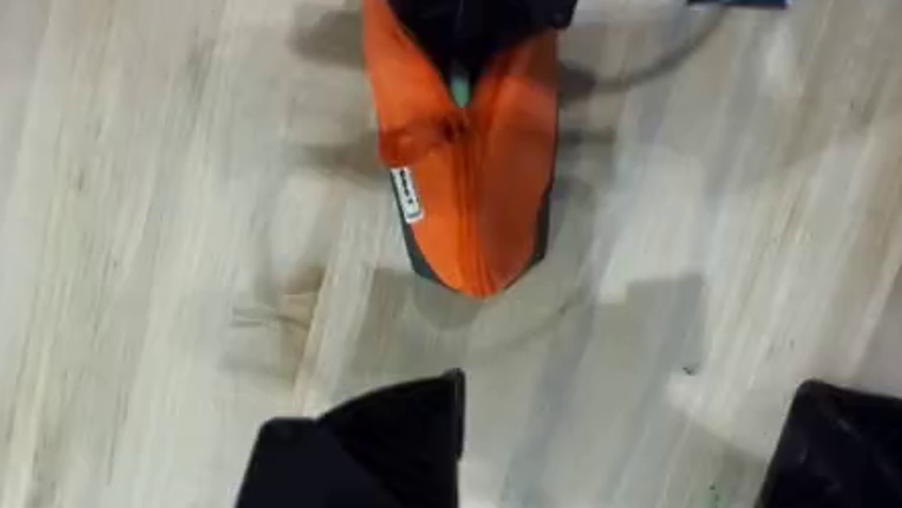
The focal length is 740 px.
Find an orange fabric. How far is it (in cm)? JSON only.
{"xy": [474, 151], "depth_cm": 32.9}
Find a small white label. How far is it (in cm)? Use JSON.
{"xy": [401, 175], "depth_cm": 36.5}
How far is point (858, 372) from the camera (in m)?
0.438
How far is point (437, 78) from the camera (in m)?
0.325
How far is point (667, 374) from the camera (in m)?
0.438
